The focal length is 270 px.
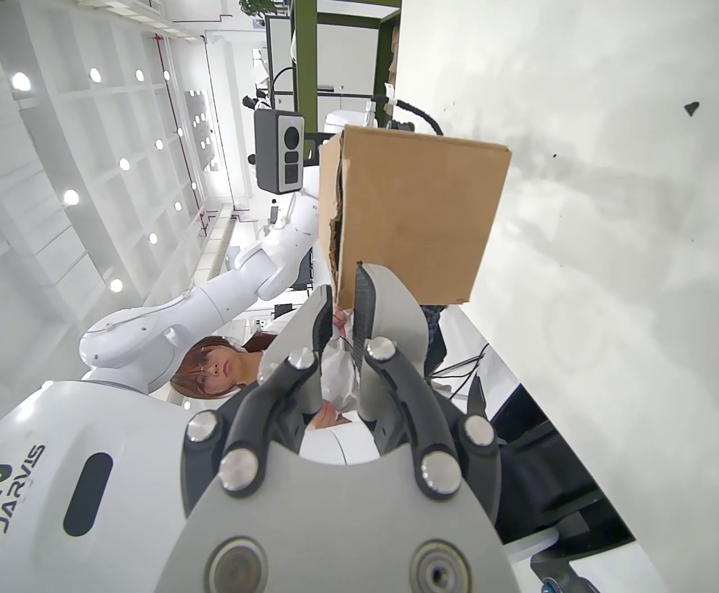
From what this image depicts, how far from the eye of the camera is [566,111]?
205mm

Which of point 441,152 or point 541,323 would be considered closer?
point 441,152

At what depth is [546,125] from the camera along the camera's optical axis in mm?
225

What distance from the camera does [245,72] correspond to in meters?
5.570

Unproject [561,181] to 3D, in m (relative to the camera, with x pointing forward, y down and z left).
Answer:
(0.220, -0.092, -0.185)

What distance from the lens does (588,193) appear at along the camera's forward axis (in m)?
0.199

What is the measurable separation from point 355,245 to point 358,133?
1.87 inches

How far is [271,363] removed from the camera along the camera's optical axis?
0.090 metres

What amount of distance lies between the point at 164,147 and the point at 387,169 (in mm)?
7328

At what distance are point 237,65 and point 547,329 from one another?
7.616 m

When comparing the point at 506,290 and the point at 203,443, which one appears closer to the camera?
the point at 203,443

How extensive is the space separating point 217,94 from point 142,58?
1.482 m

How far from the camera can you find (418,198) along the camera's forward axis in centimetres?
12.1

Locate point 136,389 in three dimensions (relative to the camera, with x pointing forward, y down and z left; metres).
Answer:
(0.372, 0.150, 0.309)

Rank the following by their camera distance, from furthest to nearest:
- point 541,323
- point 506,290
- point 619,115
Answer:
point 506,290, point 541,323, point 619,115

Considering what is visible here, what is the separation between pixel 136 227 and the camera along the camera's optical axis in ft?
15.261

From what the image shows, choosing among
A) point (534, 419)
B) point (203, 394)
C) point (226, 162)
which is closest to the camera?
point (534, 419)

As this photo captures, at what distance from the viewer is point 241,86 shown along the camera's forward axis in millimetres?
5701

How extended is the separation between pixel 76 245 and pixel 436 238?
549.7 cm

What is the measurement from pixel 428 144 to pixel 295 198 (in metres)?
0.337

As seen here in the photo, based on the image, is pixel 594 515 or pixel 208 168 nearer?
pixel 594 515

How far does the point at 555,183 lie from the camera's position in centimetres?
22.6

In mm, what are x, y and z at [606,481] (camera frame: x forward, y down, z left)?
(204, 169, -223)
